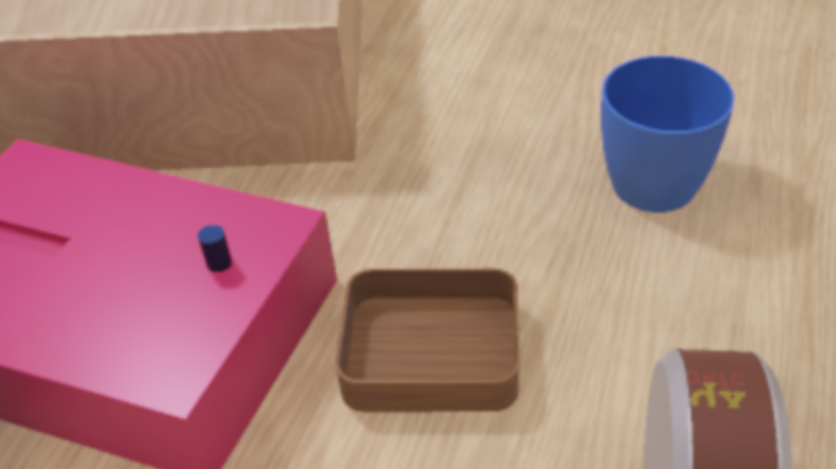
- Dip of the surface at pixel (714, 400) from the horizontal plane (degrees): 0
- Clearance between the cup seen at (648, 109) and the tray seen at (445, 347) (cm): 8.0
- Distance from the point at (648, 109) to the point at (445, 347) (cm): 16.7
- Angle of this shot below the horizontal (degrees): 43
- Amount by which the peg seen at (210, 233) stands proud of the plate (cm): 1.7
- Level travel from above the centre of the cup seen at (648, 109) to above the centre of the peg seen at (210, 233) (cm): 21.4
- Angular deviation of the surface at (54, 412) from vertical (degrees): 0
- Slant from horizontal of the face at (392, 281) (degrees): 89
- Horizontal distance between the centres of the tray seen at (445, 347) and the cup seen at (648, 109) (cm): 15.2
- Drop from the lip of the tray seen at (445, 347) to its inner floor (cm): 1.8
